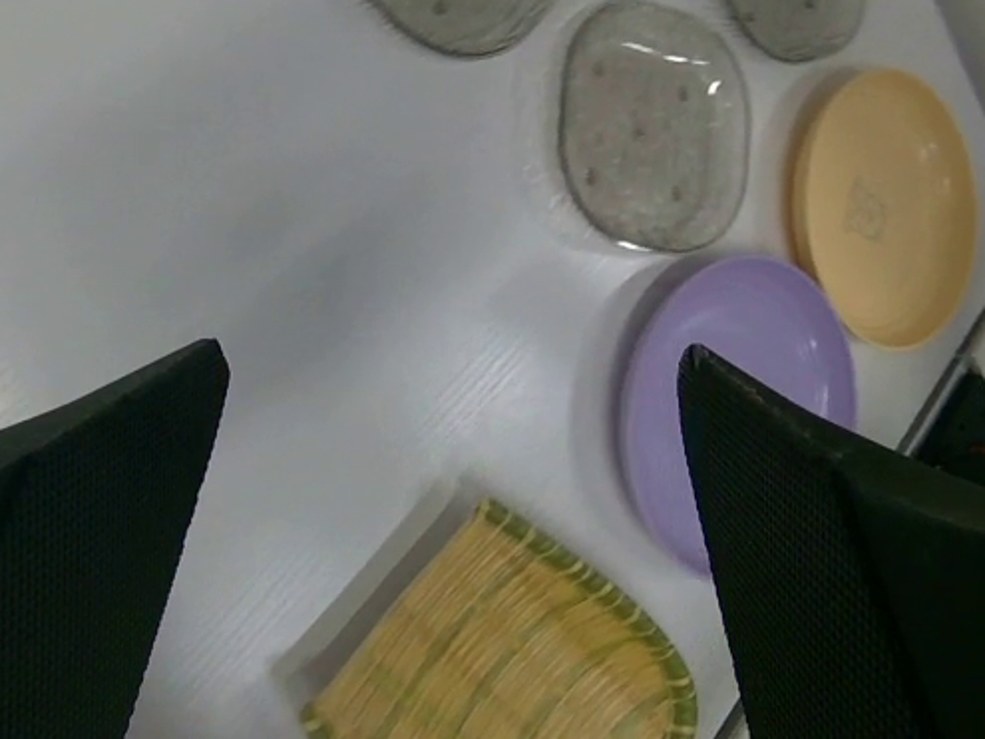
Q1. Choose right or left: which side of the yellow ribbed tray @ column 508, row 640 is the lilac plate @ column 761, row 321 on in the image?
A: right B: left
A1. A

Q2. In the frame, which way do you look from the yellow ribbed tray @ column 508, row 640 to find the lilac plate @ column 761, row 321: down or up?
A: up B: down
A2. A

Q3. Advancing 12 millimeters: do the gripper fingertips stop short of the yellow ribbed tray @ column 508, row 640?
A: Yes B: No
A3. A

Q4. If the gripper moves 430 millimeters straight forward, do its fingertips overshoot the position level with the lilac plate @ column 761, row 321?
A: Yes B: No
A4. A

